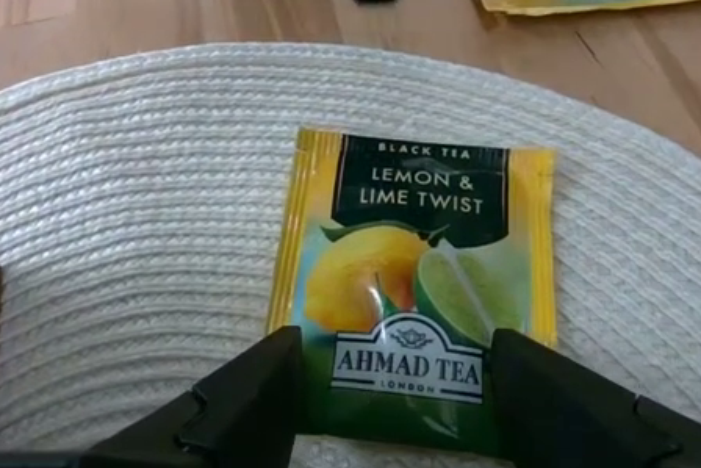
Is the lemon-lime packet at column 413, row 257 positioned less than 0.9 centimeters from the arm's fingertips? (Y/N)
N
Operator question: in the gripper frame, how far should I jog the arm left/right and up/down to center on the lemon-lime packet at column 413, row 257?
0.1 centimeters to the right, 2.0 centimeters up
